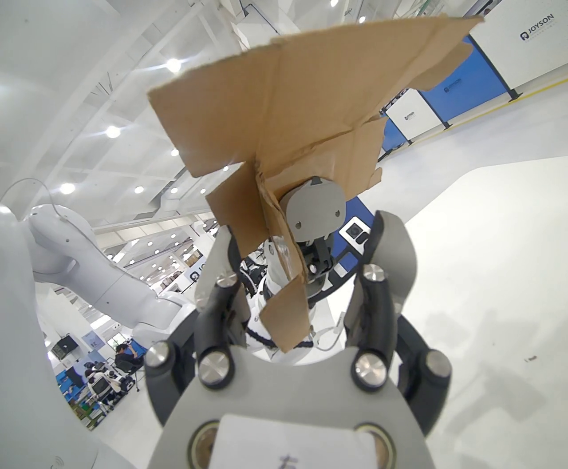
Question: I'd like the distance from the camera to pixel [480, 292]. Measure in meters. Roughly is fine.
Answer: 0.32 m

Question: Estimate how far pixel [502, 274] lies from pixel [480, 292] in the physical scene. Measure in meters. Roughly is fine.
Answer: 0.04 m

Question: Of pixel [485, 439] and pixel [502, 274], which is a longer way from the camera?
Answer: pixel [502, 274]

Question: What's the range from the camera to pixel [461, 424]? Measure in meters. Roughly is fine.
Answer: 0.20 m

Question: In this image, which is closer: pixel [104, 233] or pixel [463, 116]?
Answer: pixel [463, 116]

